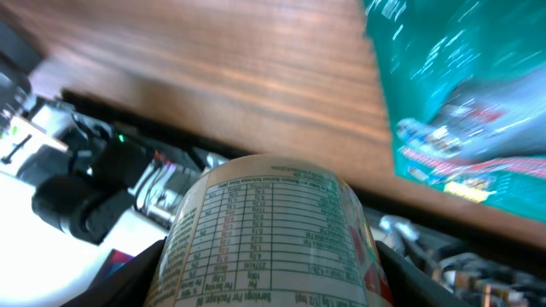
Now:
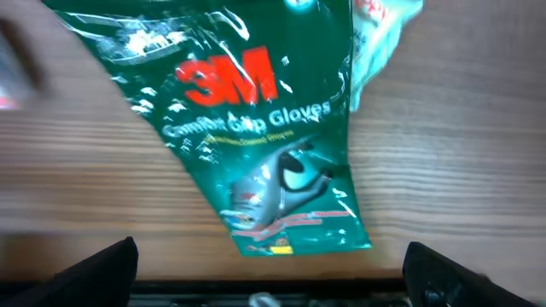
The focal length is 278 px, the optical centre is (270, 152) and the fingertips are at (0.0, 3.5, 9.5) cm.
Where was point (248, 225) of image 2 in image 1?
[444, 154]
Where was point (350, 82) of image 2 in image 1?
out of view
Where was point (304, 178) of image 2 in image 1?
out of view
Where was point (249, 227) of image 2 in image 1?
[443, 155]
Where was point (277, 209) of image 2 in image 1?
[517, 147]
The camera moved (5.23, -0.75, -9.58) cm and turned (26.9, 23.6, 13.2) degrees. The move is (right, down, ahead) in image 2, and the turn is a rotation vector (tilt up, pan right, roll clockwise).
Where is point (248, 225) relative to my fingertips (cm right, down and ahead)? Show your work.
In image 1: (444, 154)
Lens distortion: small
Corrected for the turn = (444, 154) rotated by (-26.9, -23.6, -13.2) degrees = (329, 258)
Disparity in x = 329 − 248 = 81 px
Pixels from centre = 329 − 270 = 59 px
Depth = (focal length × move right − pixels from centre × move ahead) ÷ disparity = (278 × 5.23 − 59 × (-9.58)) ÷ 81 = (1453.94 − (-565.22)) ÷ 81 = 2019.16 ÷ 81 = 24.9 cm
Right of the camera = (x − centre x) × depth ÷ focal length = (248 − 270) × 24.9 ÷ 278 = -2.0 cm
Down from the camera = (y − centre y) × depth ÷ focal length = (225 − 152) × 24.9 ÷ 278 = 6.5 cm
Offset = (right, down, depth) − fingertips = (-2.0, 6.5, 24.9) − (0.0, 3.5, 9.5) = (-2.0, 3.0, 15.4) cm
Between the fingers? no
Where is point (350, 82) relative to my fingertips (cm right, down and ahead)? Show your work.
In image 1: out of view, so can't triangulate
Estimated depth ≈ 16.6 cm
Right of the camera = (x − centre x) × depth ÷ focal length = (350 − 270) × 16.6 ÷ 278 = 4.8 cm
Down from the camera = (y − centre y) × depth ÷ focal length = (82 − 152) × 16.6 ÷ 278 = -4.2 cm
Offset = (right, down, depth) − fingertips = (4.8, -4.2, 16.6) − (0.0, 3.5, 9.5) = (4.8, -7.7, 7.1) cm
Between the fingers? no
